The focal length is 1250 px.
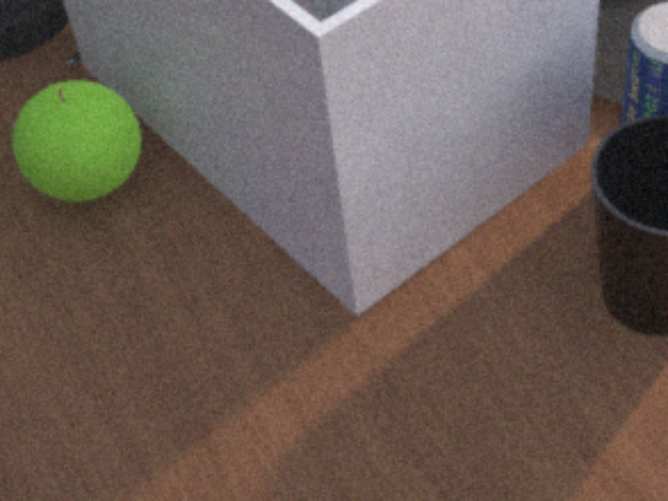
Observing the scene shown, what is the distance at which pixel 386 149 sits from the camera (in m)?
0.667

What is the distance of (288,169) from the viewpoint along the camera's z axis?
703 mm

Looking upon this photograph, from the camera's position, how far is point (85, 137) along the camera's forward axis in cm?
77.5

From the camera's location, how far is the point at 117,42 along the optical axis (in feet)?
2.680

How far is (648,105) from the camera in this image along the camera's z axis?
2.313 ft
